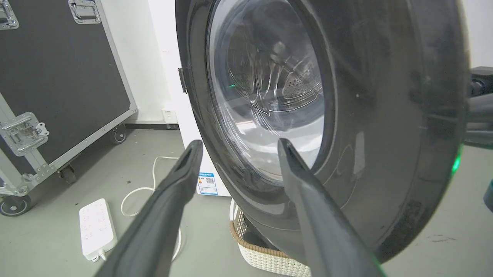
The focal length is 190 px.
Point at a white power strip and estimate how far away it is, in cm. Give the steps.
Location: (98, 235)
Endpoints: (81, 234), (113, 226)
Size in pixels = √((113 − 81)² + (234 − 226)²) = 33 px
True size ≈ 10.9 cm
Depth = focal length × true size / size in pixels = 190 × 10.9 / 33 = 62.8 cm
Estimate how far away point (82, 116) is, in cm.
86.1
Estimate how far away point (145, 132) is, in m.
1.275
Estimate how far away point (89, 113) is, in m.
0.898
